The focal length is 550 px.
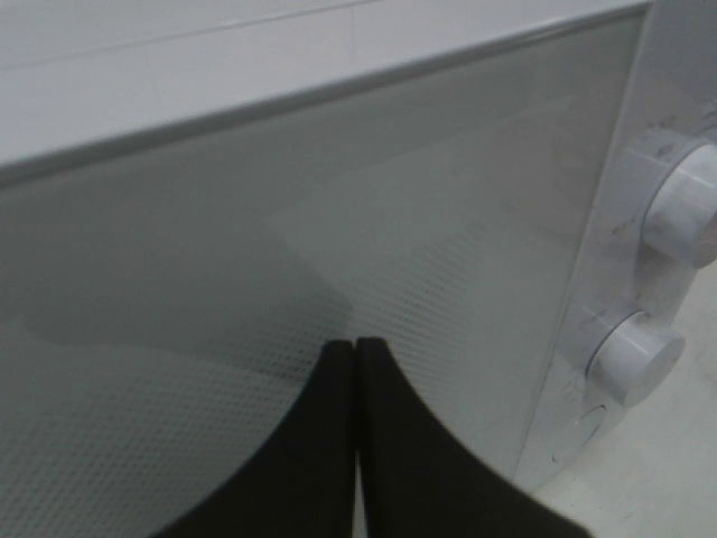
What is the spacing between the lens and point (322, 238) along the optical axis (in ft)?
0.354

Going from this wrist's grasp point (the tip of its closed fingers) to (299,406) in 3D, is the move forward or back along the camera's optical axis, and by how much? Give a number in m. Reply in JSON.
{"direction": "back", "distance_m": 0.031}

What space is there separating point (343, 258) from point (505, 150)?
0.046 meters

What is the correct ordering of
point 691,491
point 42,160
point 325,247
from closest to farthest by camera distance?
point 42,160 → point 325,247 → point 691,491

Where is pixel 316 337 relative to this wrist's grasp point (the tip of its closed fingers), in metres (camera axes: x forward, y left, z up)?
(0.000, 0.009, 0.011)

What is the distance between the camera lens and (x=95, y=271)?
0.087m

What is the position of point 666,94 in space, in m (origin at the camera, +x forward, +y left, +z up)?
(0.151, -0.084, 0.040)

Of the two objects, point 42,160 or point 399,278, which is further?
point 399,278

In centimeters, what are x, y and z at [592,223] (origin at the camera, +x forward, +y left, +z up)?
(16.5, -7.0, 0.6)

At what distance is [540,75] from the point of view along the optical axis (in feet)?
0.393

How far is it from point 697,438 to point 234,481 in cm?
33.4

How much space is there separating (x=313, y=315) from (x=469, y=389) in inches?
3.19

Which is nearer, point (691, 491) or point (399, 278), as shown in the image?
point (399, 278)

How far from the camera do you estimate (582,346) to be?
21.2cm

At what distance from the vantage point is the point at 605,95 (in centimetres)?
13.6

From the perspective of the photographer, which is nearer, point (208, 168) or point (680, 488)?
point (208, 168)

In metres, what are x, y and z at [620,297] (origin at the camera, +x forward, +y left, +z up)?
(0.206, -0.098, -0.020)

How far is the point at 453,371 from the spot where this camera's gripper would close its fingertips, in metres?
0.052

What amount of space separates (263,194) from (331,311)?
0.035 meters

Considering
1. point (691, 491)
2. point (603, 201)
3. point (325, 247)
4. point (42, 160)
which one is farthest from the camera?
point (691, 491)

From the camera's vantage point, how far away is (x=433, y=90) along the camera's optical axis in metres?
0.106

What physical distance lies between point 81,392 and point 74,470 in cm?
1.9

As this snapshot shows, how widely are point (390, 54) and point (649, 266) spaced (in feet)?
0.493

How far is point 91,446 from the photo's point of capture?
0.103m

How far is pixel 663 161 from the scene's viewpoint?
169mm

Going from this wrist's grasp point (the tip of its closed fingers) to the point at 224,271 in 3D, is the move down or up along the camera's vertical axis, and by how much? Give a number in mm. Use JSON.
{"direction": "up", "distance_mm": 27}

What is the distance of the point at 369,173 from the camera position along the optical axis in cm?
10.7
